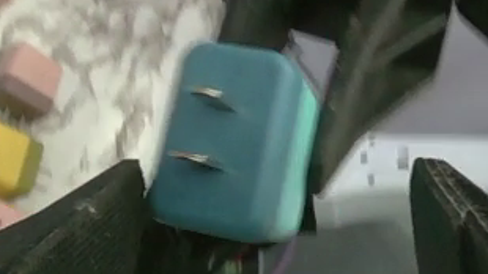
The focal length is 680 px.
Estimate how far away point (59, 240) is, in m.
0.10
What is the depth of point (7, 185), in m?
0.44
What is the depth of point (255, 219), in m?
0.14
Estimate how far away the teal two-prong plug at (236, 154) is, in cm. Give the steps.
True span ≈ 4.1 cm
Edges: (217, 237), (262, 49)
Apparent span = √((262 − 217)² + (237 − 49)²) = 193 px
Depth = focal length × true span / apparent span = 680 × 4.1 / 193 = 14.4 cm
